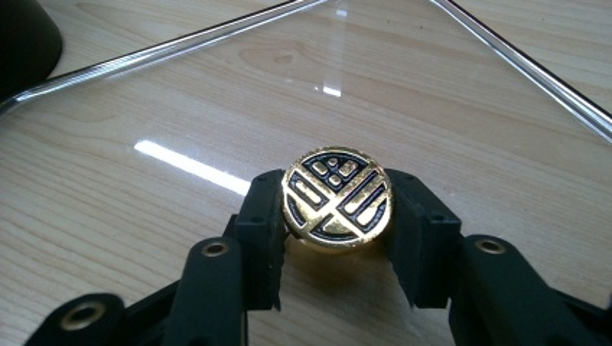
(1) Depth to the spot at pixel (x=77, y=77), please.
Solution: That's 15.7 cm.
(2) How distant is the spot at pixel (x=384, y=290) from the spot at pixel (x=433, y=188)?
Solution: The distance is about 4.5 cm.
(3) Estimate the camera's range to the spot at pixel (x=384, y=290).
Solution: Roughly 10.4 cm.
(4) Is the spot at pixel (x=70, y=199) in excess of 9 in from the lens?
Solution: No
